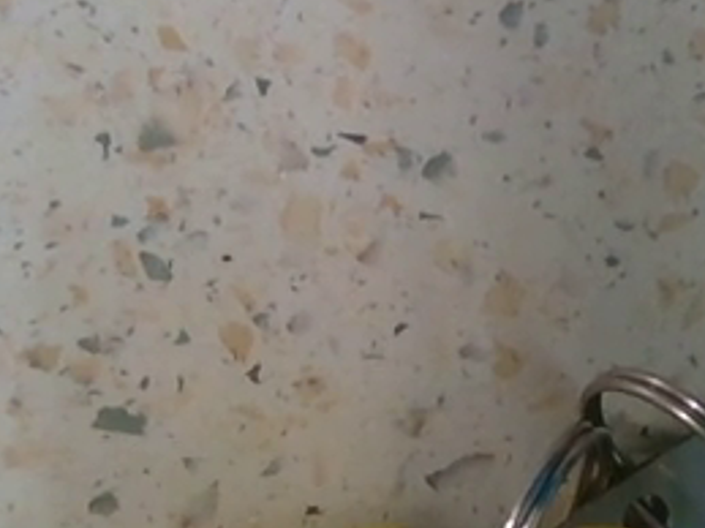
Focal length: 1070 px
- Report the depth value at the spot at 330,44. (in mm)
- roughly 86 millimeters
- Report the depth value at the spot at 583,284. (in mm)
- roughly 94 millimeters
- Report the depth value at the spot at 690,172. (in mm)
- roughly 93 millimeters
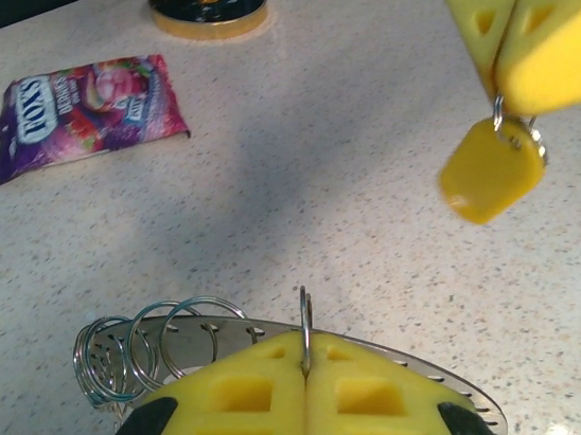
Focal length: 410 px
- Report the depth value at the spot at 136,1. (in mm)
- roughly 569 millimeters
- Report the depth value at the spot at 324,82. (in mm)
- roughly 455 millimeters
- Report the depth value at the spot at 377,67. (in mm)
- roughly 476 millimeters
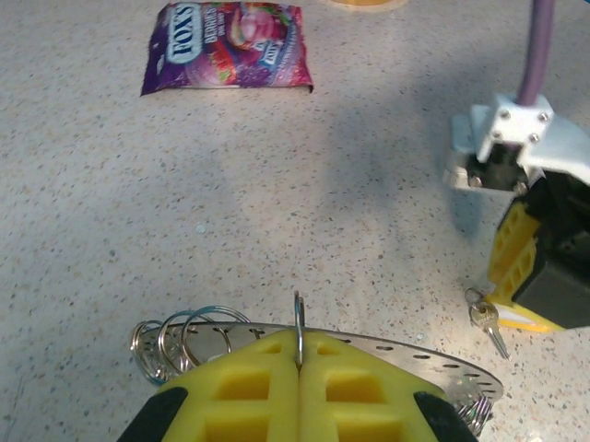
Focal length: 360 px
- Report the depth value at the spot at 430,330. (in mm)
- roughly 246 millimeters
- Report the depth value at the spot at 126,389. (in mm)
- roughly 211 millimeters
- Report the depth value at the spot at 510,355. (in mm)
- roughly 241 millimeters
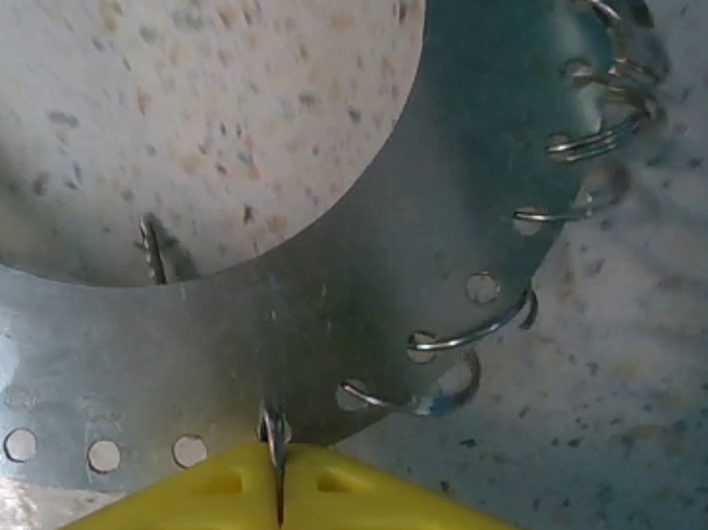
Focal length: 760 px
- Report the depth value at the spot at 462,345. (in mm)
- roughly 121 millimeters
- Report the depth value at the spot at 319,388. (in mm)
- roughly 118 millimeters
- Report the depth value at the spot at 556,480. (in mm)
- roughly 141 millimeters
